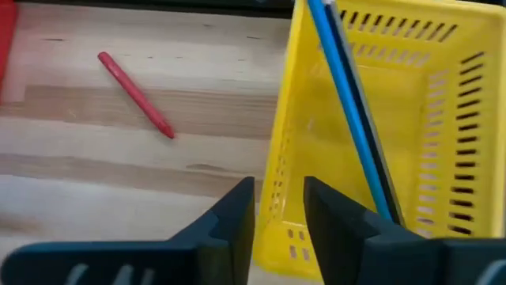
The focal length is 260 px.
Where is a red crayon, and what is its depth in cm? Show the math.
Position in the image: (135, 93)
Opposite edges: (99, 53), (173, 137)
Size in the image = sqrt((173 - 99)**2 + (137 - 53)**2) = 112 px
Real size ~ 8.7 cm
Depth = focal length * real size / size in the image = 260 * 8.7 / 112 = 20.2 cm
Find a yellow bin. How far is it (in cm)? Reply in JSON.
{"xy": [443, 142], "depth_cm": 15.3}
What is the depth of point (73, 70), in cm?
19.7
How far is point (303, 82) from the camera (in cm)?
18.4
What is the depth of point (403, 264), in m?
0.04
